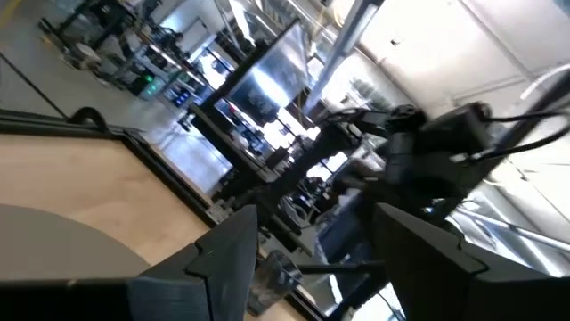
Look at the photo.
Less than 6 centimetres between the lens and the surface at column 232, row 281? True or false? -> false
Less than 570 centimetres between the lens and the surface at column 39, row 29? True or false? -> true
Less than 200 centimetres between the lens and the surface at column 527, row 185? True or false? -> false
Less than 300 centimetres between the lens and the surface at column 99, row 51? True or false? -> false
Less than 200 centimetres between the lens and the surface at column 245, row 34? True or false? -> false
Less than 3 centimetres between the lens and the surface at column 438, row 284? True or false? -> false
